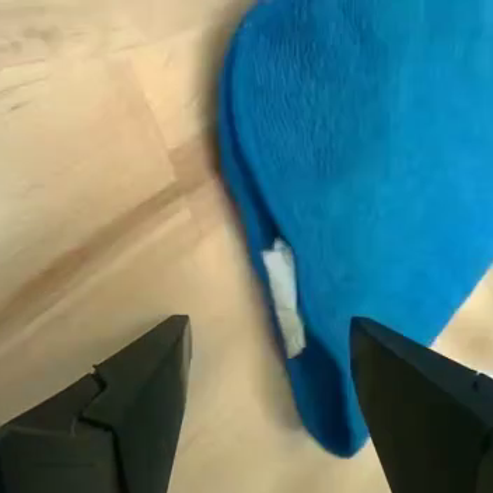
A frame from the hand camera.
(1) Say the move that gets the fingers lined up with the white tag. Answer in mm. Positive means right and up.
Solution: [5, 2]
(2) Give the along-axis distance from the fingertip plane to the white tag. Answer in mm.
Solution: 18
